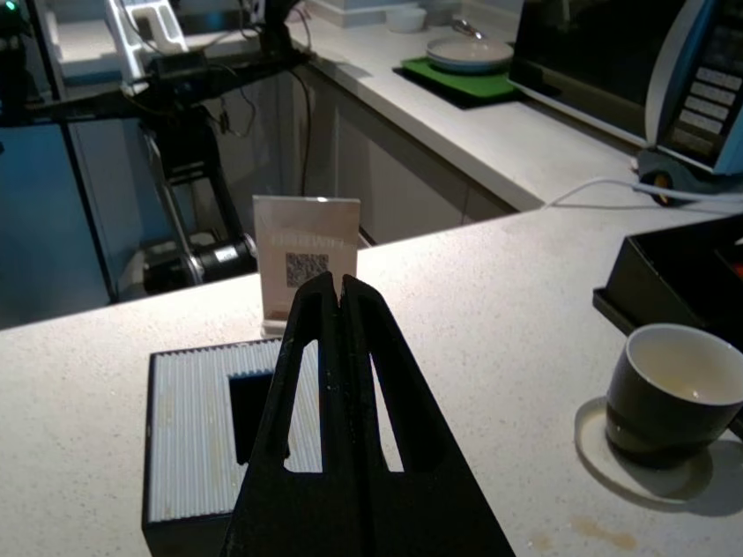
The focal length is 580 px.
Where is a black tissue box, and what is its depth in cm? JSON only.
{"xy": [199, 431], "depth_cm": 33.6}
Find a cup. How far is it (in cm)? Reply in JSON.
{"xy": [674, 397], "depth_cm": 41.6}
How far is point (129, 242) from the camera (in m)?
1.989
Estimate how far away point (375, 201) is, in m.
1.441
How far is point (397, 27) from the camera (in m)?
1.621
